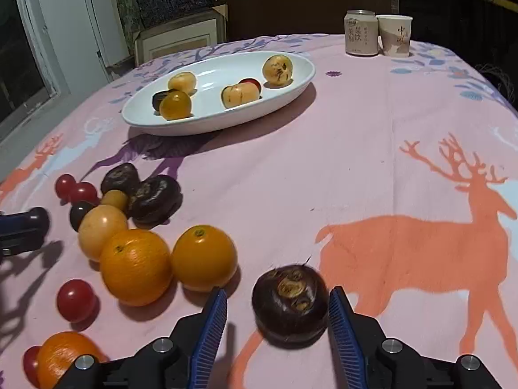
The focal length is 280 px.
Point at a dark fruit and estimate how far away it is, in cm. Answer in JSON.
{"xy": [290, 299], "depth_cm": 12.5}
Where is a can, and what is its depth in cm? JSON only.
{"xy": [360, 23], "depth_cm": 38.3}
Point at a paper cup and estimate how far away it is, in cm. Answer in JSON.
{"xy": [394, 27], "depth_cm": 37.7}
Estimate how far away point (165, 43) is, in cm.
124.1
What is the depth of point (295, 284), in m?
0.13
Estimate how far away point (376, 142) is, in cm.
23.2
